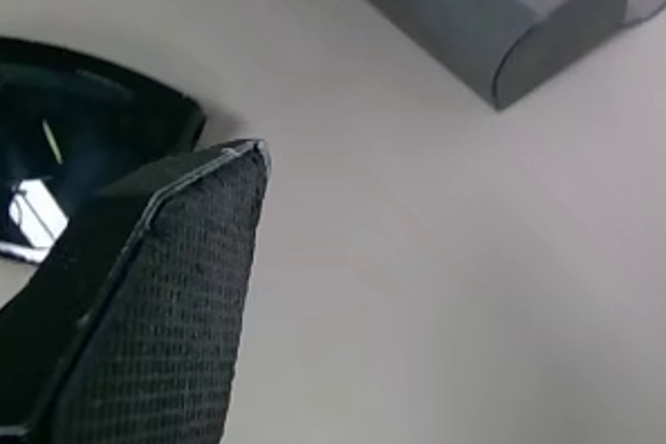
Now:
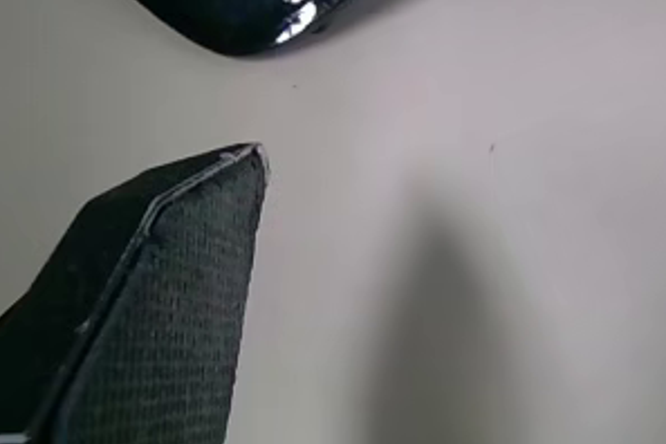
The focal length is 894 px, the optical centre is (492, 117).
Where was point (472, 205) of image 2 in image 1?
hidden
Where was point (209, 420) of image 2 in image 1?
on the gripper
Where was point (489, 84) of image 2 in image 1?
hidden
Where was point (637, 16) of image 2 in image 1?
hidden
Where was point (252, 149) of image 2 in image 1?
on the gripper
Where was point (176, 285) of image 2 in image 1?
on the gripper
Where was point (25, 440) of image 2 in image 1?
on the gripper
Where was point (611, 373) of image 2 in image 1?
out of view
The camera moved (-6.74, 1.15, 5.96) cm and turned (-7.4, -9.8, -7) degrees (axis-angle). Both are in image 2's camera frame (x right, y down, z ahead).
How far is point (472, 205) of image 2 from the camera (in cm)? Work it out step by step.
Same point in image 1: hidden, so can't triangulate
Depth ≈ 14.3 cm
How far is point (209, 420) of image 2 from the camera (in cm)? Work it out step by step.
Same point in image 1: it moves with the camera, so can't triangulate
Depth ≈ 8.0 cm
